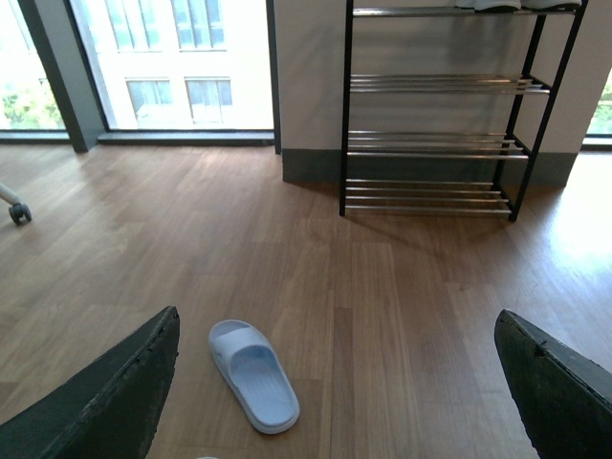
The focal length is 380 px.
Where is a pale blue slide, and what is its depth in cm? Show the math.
Pixel: (245, 358)
Edges: (231, 387), (280, 362)
Size in pixels = √((280 − 231)² + (387 − 362)²) = 55 px
Actual size ≈ 9.1 cm
Depth = focal length × actual size / size in pixels = 380 × 9.1 / 55 = 62.9 cm
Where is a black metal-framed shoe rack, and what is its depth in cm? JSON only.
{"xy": [403, 201], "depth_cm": 121.7}
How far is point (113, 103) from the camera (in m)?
1.77
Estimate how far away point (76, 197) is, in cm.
126.1
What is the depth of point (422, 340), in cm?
73.6
